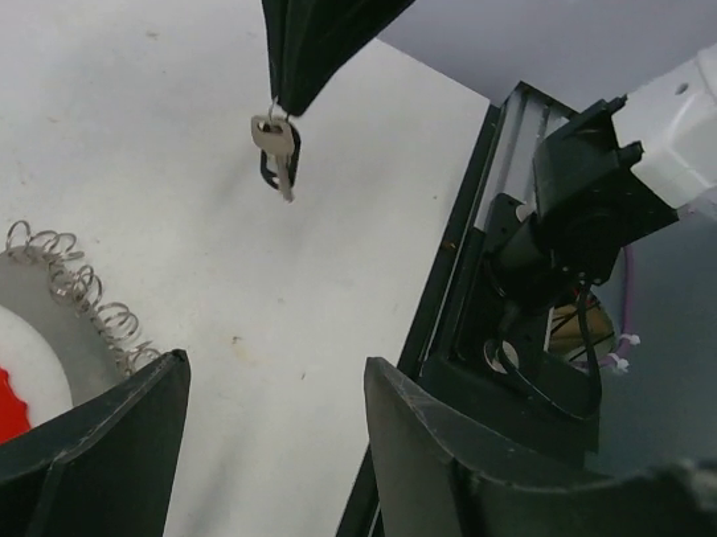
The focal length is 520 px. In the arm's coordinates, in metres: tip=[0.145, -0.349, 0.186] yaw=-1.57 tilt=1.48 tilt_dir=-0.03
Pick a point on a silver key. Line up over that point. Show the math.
Silver key: pixel (271, 131)
Going straight down, the gripper lands at: (194, 500)
Error right in the picture ~ 0.003 m
Error up in the picture ~ 0.148 m
Picture right, in the arm's axes = (cos(yaw), sin(yaw)) = (cos(-1.57), sin(-1.57)) = (0.001, -1.000)
Picture up, in the arm's axes = (-sin(yaw), cos(yaw)) = (1.000, 0.001)
Move = error right * picture right + error up * picture up = 0.003 * (0.001, -1.000) + 0.148 * (1.000, 0.001) = (0.148, -0.003) m
Target = tip + move = (0.145, -0.349) + (0.148, -0.003) = (0.293, -0.352) m
Length of the move = sqrt(0.148**2 + (-0.003)**2) = 0.148 m
Lined up already (within 0.02 m)? 0.148 >= 0.02, so no
